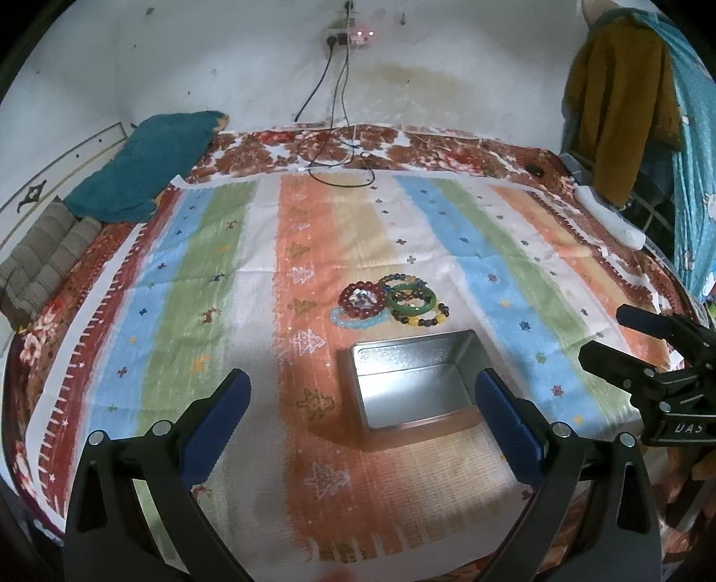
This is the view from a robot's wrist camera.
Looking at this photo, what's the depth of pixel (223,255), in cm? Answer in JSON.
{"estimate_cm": 43.9}
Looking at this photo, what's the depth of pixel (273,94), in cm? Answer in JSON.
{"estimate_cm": 79.9}
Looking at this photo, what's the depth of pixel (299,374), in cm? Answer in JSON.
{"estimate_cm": 29.7}
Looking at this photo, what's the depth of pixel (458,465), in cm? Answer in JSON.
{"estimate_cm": 23.3}
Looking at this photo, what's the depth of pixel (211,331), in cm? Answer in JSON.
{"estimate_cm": 32.9}
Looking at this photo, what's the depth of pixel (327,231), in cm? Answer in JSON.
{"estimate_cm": 51.3}
